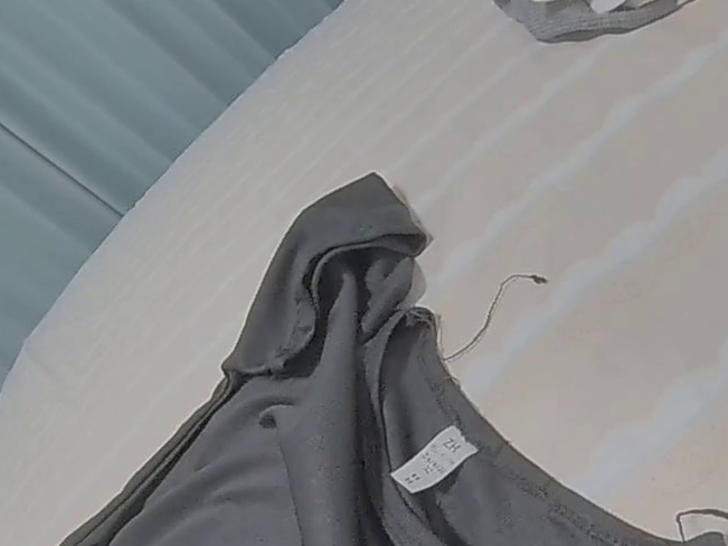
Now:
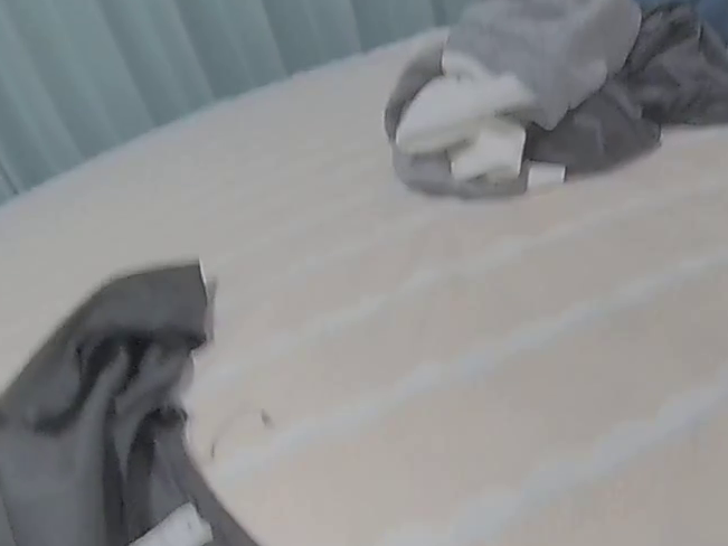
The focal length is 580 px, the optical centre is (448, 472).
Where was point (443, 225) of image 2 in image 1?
[614, 59]
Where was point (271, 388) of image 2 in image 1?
[523, 255]
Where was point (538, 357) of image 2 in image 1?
out of view
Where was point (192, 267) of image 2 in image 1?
[373, 179]
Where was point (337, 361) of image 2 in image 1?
[580, 210]
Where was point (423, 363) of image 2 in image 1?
[673, 183]
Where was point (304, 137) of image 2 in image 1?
[401, 43]
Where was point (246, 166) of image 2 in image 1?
[357, 89]
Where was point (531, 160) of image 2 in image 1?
out of view
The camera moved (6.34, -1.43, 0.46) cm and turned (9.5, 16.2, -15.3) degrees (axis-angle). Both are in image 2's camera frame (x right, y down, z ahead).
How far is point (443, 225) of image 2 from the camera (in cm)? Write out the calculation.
Match in image 1: (614, 59)
Lens distortion: too large to triangulate
Depth ≈ 34.7 cm
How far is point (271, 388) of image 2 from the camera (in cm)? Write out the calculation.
Match in image 1: (523, 255)
Lens distortion: too large to triangulate
Depth ≈ 26.7 cm
